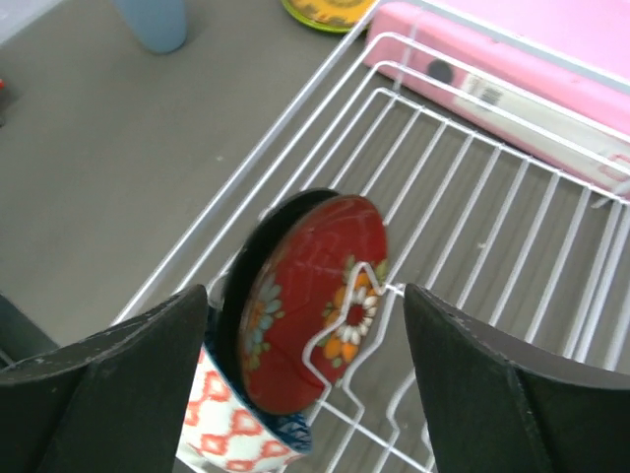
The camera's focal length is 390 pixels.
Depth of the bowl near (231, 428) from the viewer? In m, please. 0.192 m
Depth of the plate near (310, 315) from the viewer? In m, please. 0.270 m
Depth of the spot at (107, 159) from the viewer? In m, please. 0.401 m
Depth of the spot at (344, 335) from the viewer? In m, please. 0.314 m
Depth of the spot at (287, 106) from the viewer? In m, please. 0.423 m
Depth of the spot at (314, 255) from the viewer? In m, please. 0.244 m
